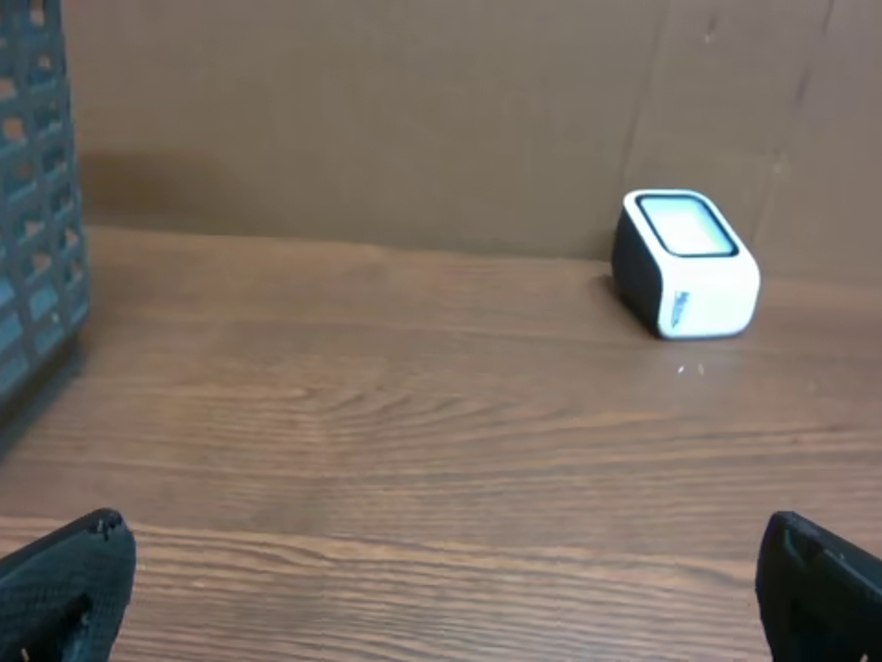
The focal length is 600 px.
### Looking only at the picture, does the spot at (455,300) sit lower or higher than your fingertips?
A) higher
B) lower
A)

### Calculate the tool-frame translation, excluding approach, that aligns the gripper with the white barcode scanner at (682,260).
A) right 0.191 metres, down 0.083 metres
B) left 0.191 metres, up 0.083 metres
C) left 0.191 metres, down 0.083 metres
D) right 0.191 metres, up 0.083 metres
A)

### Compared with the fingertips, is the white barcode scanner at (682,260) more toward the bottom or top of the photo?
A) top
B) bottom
A)

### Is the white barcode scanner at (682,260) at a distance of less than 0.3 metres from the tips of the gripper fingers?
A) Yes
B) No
B)

